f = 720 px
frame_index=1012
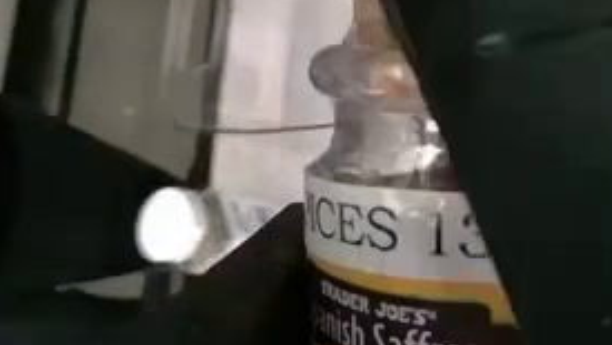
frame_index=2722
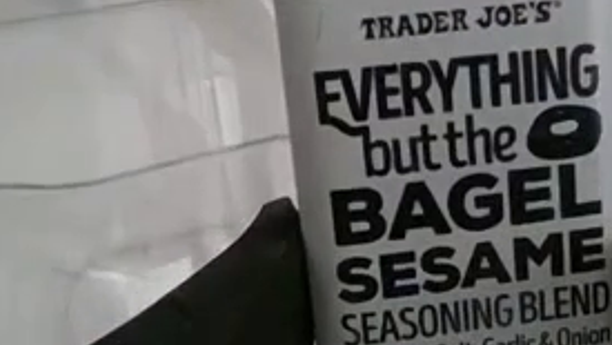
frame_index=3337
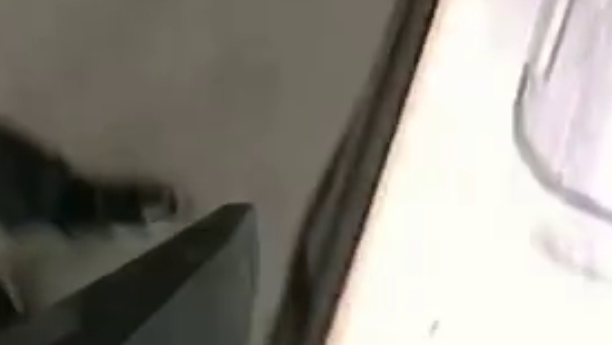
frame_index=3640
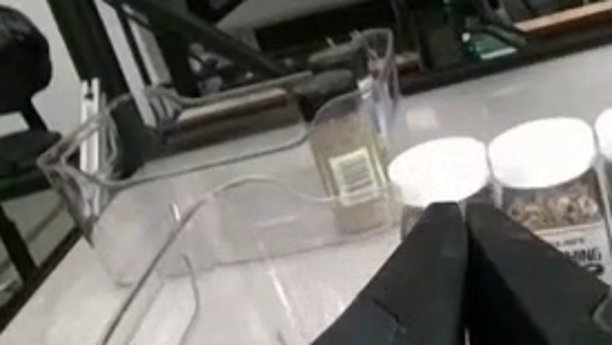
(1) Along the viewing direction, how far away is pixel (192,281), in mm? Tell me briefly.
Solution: The camera is 534 millimeters from pixel (192,281).
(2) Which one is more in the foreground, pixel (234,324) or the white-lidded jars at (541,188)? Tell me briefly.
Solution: That would be the white-lidded jars at (541,188).
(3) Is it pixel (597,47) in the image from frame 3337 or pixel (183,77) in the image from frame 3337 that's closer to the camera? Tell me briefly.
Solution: The closer one is pixel (597,47) in the image from frame 3337.
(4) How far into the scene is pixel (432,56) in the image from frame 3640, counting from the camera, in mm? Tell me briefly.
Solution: Pixel (432,56) in the image from frame 3640 sits about 742 millimeters away.
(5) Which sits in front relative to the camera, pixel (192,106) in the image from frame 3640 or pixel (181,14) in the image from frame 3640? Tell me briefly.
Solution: Pixel (181,14) in the image from frame 3640 is closest.
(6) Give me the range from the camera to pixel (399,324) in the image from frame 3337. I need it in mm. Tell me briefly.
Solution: I'd estimate 318 millimeters.
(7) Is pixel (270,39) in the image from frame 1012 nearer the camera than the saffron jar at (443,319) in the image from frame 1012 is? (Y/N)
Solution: N
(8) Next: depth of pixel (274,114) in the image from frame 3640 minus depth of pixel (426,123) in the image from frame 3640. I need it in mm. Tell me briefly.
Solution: Around 141 millimeters deeper.
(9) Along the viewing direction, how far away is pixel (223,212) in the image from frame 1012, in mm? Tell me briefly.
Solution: 467 millimeters from the camera.
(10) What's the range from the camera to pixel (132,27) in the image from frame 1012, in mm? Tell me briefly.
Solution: Looks like 2382 millimeters.
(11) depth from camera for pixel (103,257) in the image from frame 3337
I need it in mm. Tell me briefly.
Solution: It's about 1206 millimeters away.
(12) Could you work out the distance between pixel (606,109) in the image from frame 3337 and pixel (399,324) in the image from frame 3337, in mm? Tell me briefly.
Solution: About 139 millimeters, straight-line.
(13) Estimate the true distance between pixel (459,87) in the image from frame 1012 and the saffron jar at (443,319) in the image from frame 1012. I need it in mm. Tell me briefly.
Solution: They're about 30 millimeters apart.
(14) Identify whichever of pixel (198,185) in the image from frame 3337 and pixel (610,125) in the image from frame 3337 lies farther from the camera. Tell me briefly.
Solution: Pixel (198,185) in the image from frame 3337 sits farther back.
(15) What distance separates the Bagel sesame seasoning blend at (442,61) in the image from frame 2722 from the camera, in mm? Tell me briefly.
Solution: The depth is 81 millimeters.
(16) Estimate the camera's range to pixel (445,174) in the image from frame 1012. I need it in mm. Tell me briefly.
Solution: It's about 80 millimeters away.
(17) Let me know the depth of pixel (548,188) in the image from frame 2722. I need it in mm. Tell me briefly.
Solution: 84 millimeters or so.
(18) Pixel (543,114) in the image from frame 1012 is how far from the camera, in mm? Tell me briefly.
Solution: Pixel (543,114) in the image from frame 1012 sits about 61 millimeters away.
